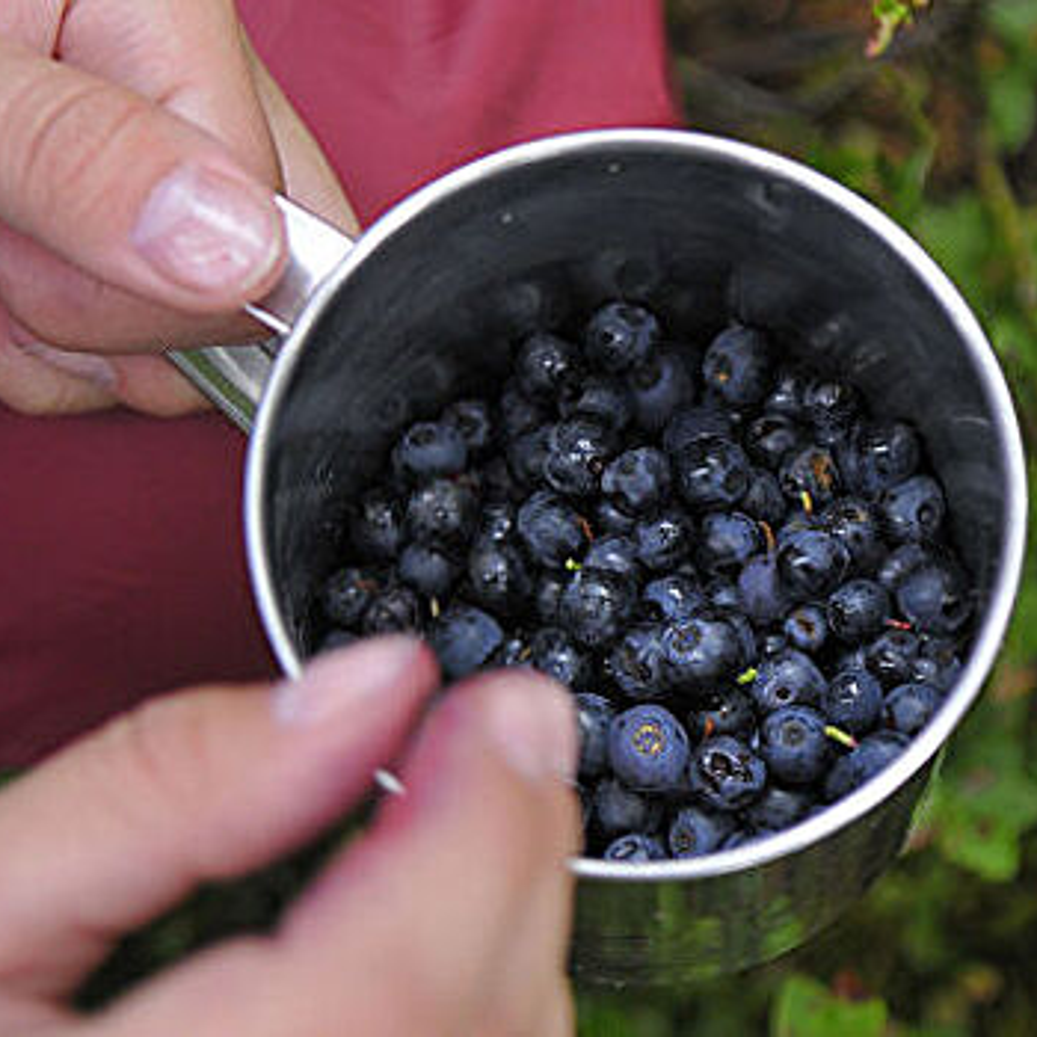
The camera is separated from point 392,416 by 25.8 cm.
Looking through the camera, point 285,771 is about 19.3 cm away.
Straight-line distance, the pile of blueberry located at 677,576 to the cup rim located at 908,259: 5.0 cm.
In this image, the depth of the pile of blueberry is roughly 25.8 cm.
The z-distance from the camera to point 534,389 is 26.5 cm.
The direct distance between point 285,771 and point 457,425 works out to 8.0 cm.
